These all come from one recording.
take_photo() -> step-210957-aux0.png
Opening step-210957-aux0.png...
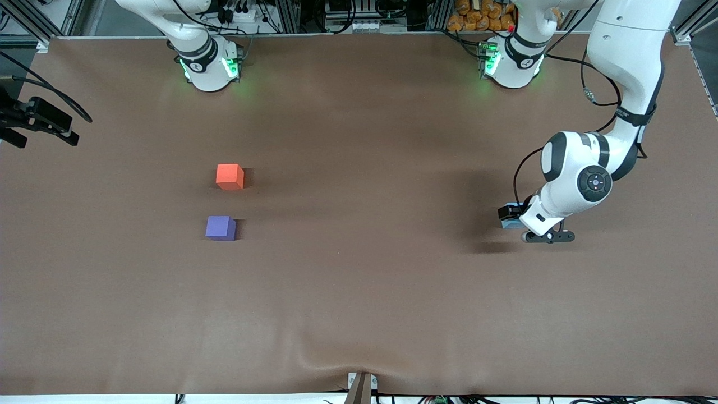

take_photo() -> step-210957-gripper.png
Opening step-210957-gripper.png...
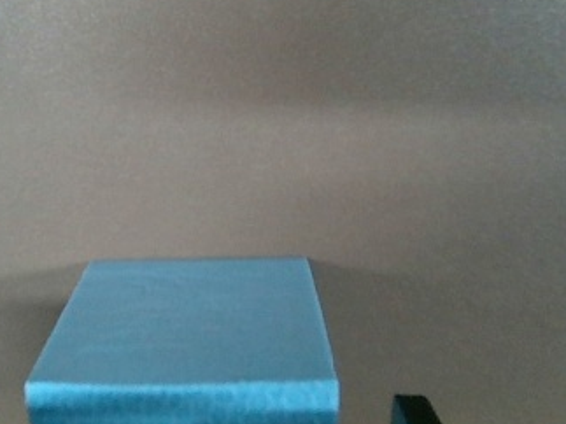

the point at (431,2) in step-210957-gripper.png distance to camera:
169 millimetres.
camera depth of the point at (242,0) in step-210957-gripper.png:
164 millimetres.
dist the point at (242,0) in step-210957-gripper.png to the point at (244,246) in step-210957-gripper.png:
64 millimetres.
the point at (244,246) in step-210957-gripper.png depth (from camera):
183 millimetres.
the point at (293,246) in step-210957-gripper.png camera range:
184 millimetres.
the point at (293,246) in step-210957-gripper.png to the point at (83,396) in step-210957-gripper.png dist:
78 millimetres.
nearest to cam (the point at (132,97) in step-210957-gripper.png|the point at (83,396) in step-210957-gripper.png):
The point at (83,396) in step-210957-gripper.png.
